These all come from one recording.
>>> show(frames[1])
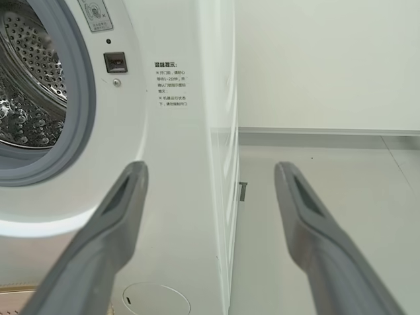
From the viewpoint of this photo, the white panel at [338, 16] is 31.5 in away.
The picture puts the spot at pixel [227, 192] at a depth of 19.7 in.
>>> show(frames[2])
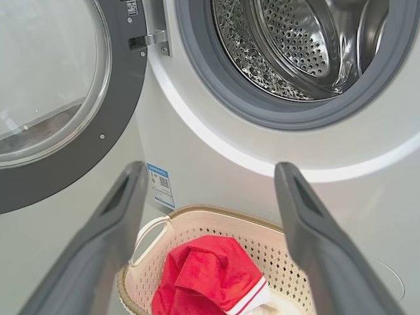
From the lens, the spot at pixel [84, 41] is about 16.5 in away.
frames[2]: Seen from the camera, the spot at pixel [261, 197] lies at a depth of 20.9 in.
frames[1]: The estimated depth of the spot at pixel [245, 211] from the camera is 31.5 in.
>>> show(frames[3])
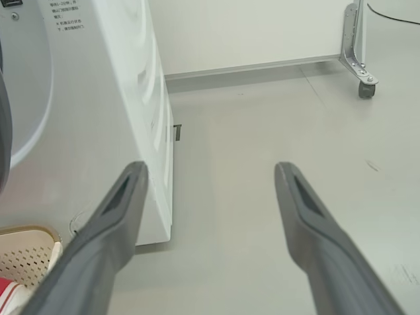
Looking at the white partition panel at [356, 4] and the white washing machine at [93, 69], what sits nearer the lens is the white washing machine.
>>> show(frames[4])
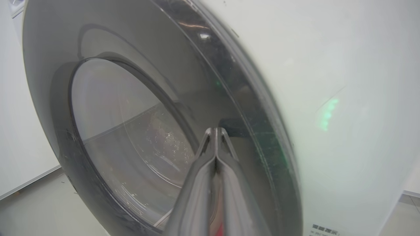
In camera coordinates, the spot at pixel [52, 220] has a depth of 24.0 in.
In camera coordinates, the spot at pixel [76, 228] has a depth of 22.8 in.
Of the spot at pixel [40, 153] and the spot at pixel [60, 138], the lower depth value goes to the spot at pixel [60, 138].
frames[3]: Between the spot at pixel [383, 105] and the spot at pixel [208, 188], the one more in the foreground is the spot at pixel [208, 188].
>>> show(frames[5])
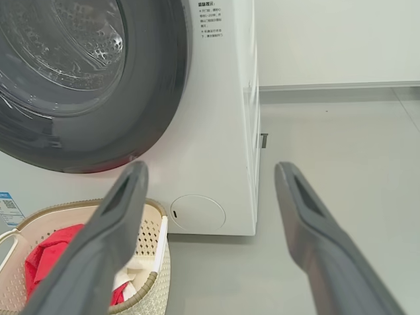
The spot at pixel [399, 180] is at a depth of 30.2 in.
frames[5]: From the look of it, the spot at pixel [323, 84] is 41.9 in from the camera.
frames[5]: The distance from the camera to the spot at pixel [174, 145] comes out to 20.9 in.
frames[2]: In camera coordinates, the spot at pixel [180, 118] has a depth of 22.1 in.
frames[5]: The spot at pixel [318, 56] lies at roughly 39.9 in from the camera.
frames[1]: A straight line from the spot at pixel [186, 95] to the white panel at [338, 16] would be 25.7 in long.
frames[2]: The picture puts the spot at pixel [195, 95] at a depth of 21.4 in.
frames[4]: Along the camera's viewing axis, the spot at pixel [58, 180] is 32.6 in out.
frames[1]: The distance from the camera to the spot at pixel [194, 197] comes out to 14.8 in.
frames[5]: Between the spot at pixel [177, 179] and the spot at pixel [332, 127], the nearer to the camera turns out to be the spot at pixel [177, 179].
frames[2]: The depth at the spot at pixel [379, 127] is 15.5 in.
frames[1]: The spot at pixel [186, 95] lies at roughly 12.3 in from the camera.
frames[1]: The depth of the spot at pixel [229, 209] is 22.4 in.
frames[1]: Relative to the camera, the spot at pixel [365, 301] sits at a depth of 2.7 in.
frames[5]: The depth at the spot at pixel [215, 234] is 25.5 in.
